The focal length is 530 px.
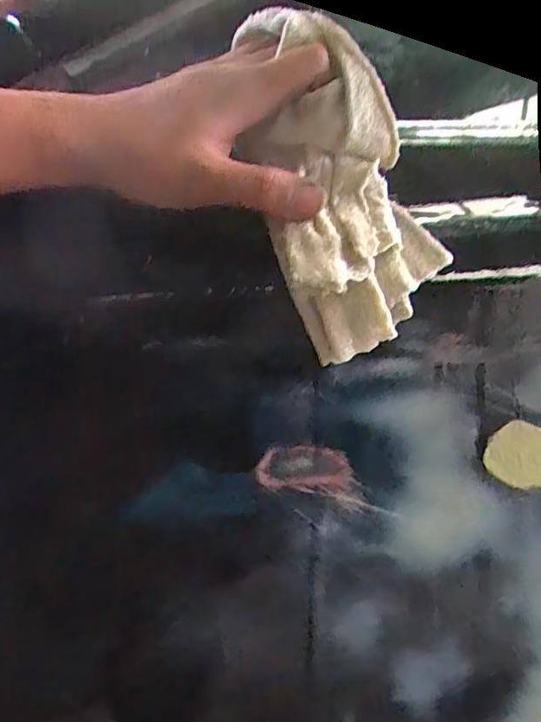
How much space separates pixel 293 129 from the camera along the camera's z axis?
0.30 metres

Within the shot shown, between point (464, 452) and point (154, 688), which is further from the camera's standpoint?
point (154, 688)

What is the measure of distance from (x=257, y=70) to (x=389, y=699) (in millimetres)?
353

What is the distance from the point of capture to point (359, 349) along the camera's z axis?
295 millimetres

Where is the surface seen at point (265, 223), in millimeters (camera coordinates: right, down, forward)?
(-3, -75, 289)

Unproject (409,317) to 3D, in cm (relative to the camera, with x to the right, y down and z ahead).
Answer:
(7.8, -2.4, 29.8)

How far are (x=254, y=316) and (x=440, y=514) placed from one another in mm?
154

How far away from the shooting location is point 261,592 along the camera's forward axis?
471mm

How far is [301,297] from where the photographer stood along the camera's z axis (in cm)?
27.8

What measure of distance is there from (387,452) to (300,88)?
20.6 centimetres

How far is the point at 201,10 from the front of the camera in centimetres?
42.3

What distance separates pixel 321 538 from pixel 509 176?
328mm

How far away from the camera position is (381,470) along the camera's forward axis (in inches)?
11.89

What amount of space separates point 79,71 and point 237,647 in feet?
1.60

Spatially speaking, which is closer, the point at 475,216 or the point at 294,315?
the point at 294,315

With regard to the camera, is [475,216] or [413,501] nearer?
[413,501]

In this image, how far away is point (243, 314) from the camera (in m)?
0.29

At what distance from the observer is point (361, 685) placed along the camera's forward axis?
0.30 m

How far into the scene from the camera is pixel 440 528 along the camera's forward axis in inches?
11.87

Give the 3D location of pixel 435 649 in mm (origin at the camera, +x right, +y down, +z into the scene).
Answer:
(93, 162, 299)

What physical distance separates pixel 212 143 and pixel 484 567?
0.911ft
